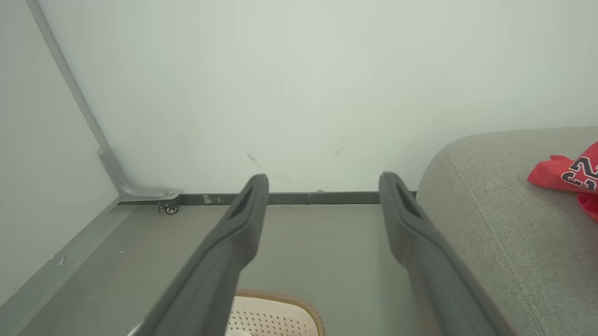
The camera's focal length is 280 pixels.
the depth at the point at <123, 198> in cm? A rough figure will do. Digits only.
Answer: 97
Camera distance of the point at <302, 269> in cm? A rough figure will do. Digits only.
Answer: 72
Looking at this photo, what's the depth of the point at <208, 37> in cm? A rough figure will do. Digits only.
Answer: 71
Estimate the distance between the camera and the point at <139, 102>. In cm, please. A rough figure will do. Digits only.
Answer: 84
